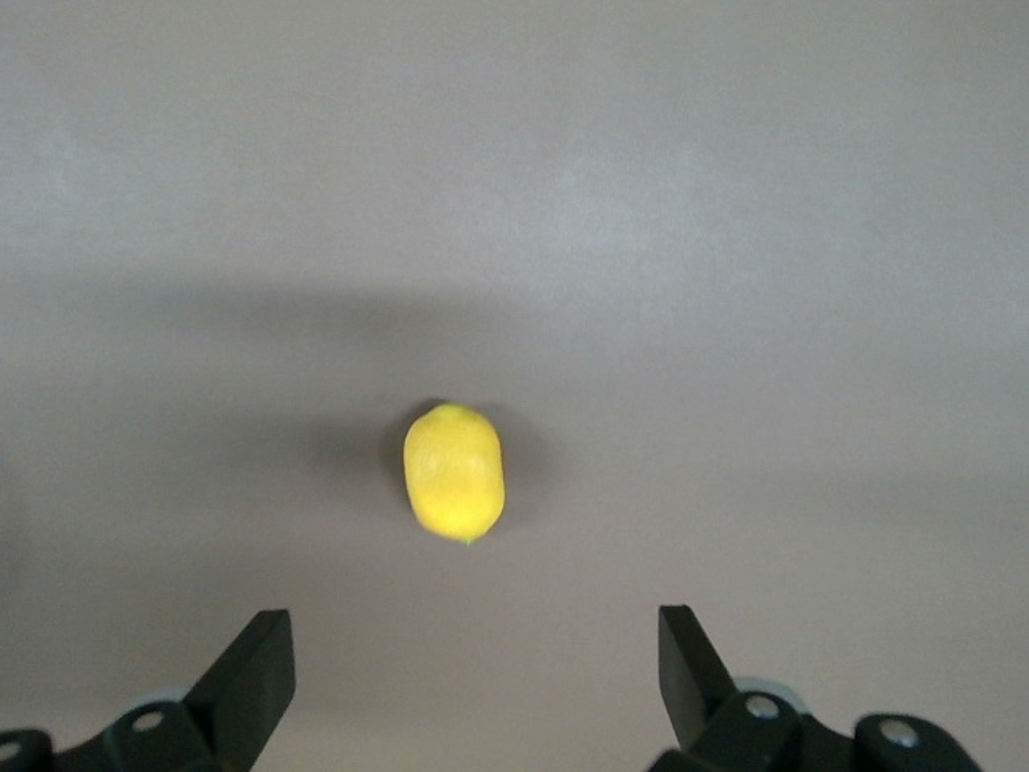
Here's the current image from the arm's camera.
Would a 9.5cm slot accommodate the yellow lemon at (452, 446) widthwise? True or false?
true

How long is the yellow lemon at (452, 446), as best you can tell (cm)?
7.9

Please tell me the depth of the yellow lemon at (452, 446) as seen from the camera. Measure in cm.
34.8

